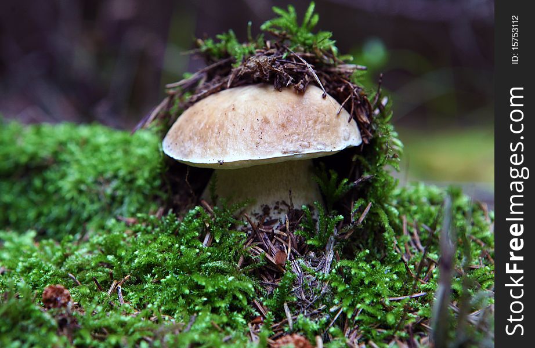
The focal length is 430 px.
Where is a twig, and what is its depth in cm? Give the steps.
Position in the image: (408, 296)
Edges: (389, 299), (426, 293)
Span in the image = sqrt((426 - 389)^2 + (299 - 293)^2) = 37 px
True span: about 1.4 cm
Depth = focal length * true span / span in the image = 430 * 1.4 / 37 = 16.3 cm
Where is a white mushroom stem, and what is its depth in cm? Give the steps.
Position in the image: (268, 187)
Edges: (205, 189), (317, 186)
Span in the image = sqrt((317 - 205)^2 + (189 - 186)^2) = 112 px
True span: about 4.8 cm
Depth = focal length * true span / span in the image = 430 * 4.8 / 112 = 18.4 cm
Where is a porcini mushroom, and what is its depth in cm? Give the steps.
Position in the image: (261, 141)
Edges: (162, 145), (361, 140)
Span in the image = sqrt((361 - 162)^2 + (145 - 140)^2) = 199 px
True span: about 7.5 cm
Depth = focal length * true span / span in the image = 430 * 7.5 / 199 = 16.2 cm
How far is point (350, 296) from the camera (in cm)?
15.2
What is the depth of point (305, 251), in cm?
16.8
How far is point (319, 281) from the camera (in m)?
0.157
